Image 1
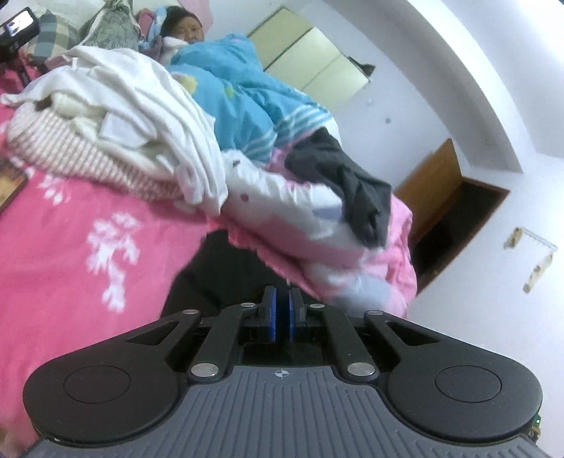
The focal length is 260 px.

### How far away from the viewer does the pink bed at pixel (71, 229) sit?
216 mm

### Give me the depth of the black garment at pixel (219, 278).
381 mm

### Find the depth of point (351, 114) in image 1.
2365 mm

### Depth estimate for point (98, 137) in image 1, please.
299 mm

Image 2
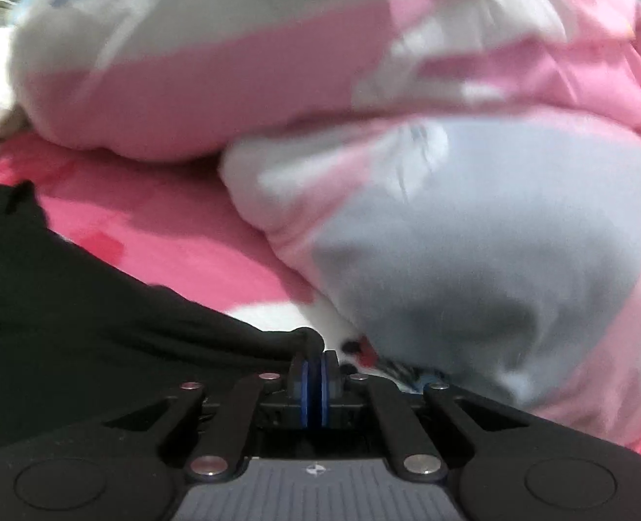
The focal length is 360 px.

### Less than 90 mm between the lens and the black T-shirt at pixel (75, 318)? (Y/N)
N

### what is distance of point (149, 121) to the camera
241 mm

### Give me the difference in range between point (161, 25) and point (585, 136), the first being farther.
52 mm

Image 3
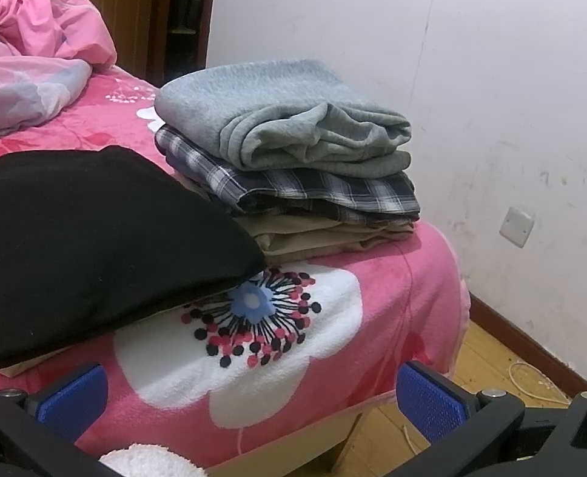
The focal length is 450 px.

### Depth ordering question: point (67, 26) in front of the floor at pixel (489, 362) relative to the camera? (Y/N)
Y

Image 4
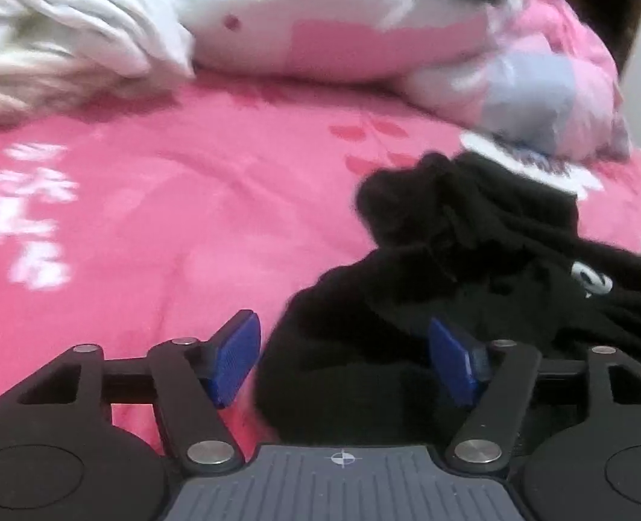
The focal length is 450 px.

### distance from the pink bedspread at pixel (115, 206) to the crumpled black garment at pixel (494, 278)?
220 mm

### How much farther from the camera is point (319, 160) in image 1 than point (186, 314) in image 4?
396 mm

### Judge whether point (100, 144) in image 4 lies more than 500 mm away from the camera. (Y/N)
N

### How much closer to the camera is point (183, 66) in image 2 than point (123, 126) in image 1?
122 mm

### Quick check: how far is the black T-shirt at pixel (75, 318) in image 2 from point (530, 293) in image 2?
195 mm

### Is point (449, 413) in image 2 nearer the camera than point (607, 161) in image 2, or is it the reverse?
point (449, 413) in image 2

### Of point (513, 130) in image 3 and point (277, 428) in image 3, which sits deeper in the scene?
point (513, 130) in image 3

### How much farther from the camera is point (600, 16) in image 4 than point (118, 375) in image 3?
1556 mm

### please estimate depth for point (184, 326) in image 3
348 mm

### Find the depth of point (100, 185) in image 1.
318 mm

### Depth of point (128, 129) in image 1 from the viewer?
327 mm

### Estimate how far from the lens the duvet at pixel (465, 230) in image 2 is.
135 mm

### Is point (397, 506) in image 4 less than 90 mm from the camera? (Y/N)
Y

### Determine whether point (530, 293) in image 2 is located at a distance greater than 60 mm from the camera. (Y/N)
Y

